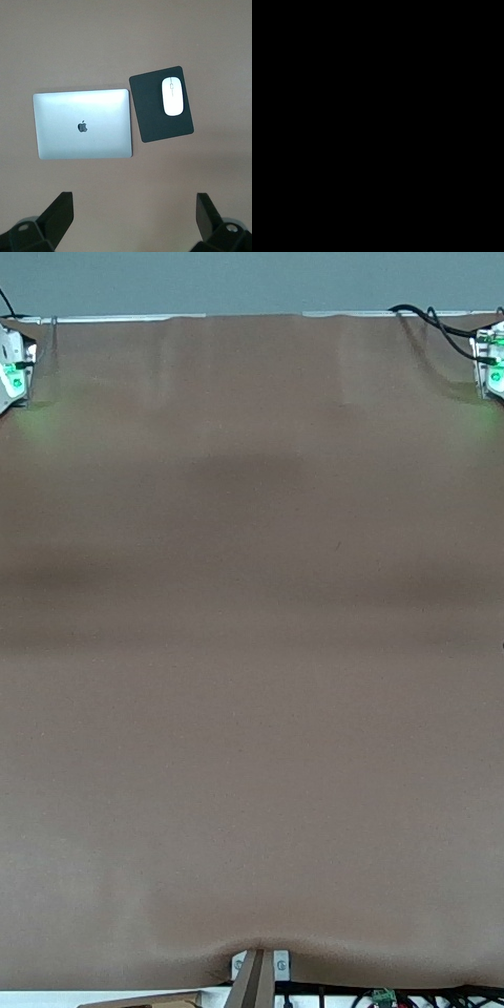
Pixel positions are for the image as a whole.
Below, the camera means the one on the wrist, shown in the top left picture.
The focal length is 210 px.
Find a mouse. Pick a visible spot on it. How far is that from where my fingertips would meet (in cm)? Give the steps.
Where the fingertips would meet: pixel (134, 203), depth ~ 16.4 cm
Mouse: pixel (171, 96), depth ~ 61.1 cm
Forward = object depth - fingertip depth = 61.1 - 16.4 = 44.7 cm
Right of the fingertips ~ 8.0 cm
Down from the fingertips ~ -14.4 cm
Total distance = sqrt(forward**2 + right**2 + down**2) = sqrt(44.7**2 + 8.0**2 + (-14.4)**2) = 47.6 cm
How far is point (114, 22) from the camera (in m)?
0.63
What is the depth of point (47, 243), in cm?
8.7
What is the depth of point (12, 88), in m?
0.67
